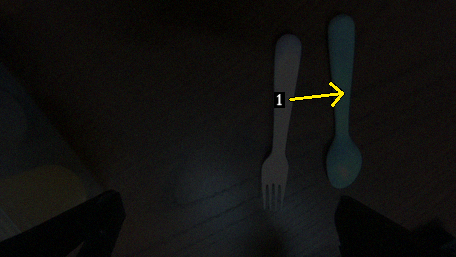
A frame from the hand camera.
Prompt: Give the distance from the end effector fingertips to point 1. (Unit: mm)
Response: 162 mm.

